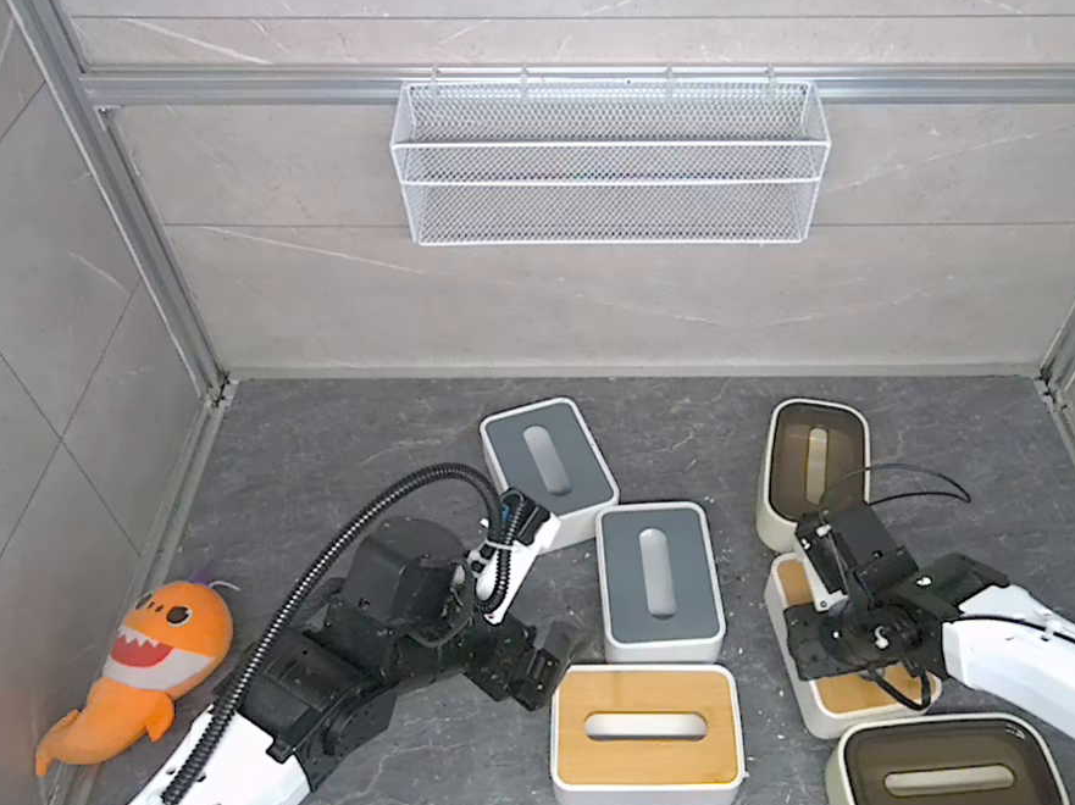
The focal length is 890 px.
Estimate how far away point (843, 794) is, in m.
0.805
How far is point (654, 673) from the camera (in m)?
0.896
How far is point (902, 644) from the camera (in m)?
0.624
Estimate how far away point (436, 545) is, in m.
0.568
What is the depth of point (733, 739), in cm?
84.2
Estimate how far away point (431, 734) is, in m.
0.907
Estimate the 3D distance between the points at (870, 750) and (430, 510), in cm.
56.8
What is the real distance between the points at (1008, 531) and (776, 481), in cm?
29.9
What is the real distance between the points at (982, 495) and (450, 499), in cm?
66.3
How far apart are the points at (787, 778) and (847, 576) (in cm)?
29.8
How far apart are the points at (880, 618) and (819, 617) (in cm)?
16.6
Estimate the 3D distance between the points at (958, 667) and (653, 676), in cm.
35.9
